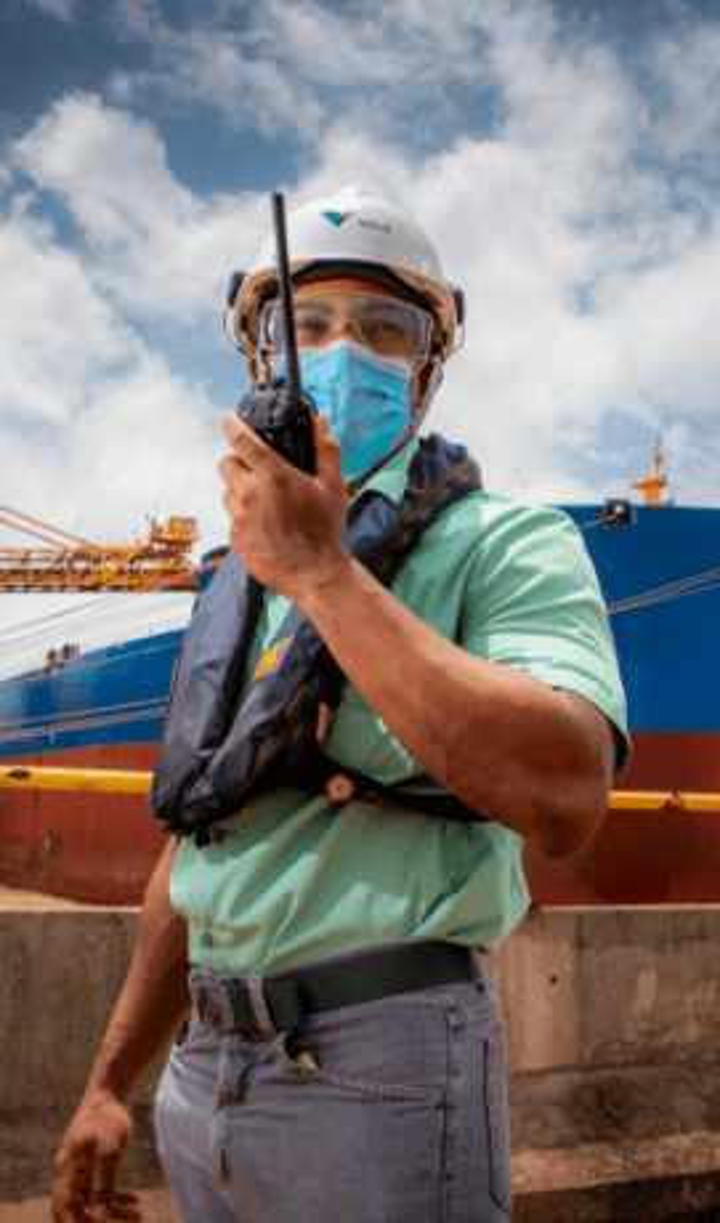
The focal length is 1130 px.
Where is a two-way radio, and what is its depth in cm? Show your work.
Pixel: (285, 392)
Opposite edges: (280, 195), (293, 466)
Size in the image = √((293 − 280)² + (466 − 195)²) = 271 px
Actual size ≈ 22.2 cm
Distance = focal length × actual size ÷ size in the image = 1130 × 22.2 ÷ 271 = 92.6 cm
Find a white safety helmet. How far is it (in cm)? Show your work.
Pixel: (344, 253)
Opposite edges: (237, 272), (442, 269)
Size in the image = √((442 − 237)² + (272 − 269)²) = 205 px
Actual size ≈ 24.6 cm
Distance = focal length × actual size ÷ size in the image = 1130 × 24.6 ÷ 205 = 135.6 cm
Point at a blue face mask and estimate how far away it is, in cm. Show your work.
Pixel: (357, 400)
Opposite edges: (328, 346), (386, 453)
Size in the image = √((386 − 328)² + (453 − 346)²) = 122 px
Actual size ≈ 13.5 cm
Distance = focal length × actual size ÷ size in the image = 1130 × 13.5 ÷ 122 = 125.0 cm
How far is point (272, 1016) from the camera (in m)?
0.99
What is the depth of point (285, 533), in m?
0.92
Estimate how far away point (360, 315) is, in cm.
129.2
